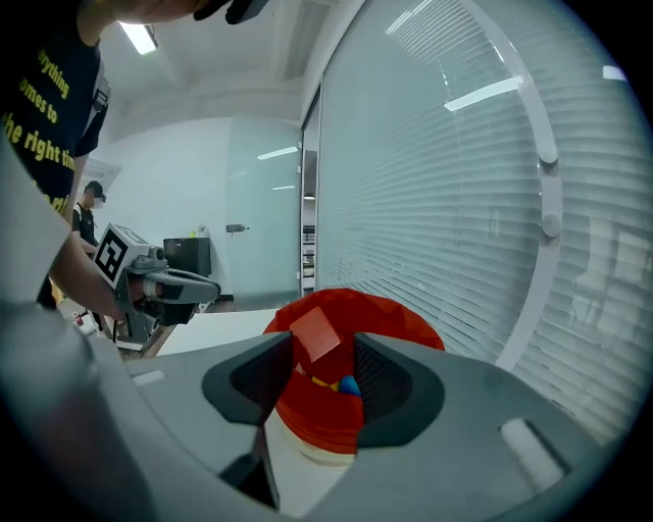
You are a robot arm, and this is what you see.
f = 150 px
Tell me the distance from the viewpoint to the red toy cube at (x=314, y=333). No need to be exact.
Maybe 0.1 m.
distance from camera to point (x=278, y=292)? No need to be exact.
Around 1.9 m.
What's nearer the camera in this picture, point (x=288, y=223) or point (x=419, y=225)?
Point (x=419, y=225), by the look of it.
Is point (x=288, y=158) nearer to the point the photo was taken from than point (x=342, y=166)?
no
Depth to point (x=247, y=212), please. No need to be exact.
I'd estimate 1.5 m.
What is the distance between the camera and point (x=223, y=231)? No need to be exact.
Somewhere near 1.7 m.
Say how far point (x=288, y=158) is from the red toy cube at (x=314, y=333). No need to be exact.
Roughly 2.0 m in a straight line.
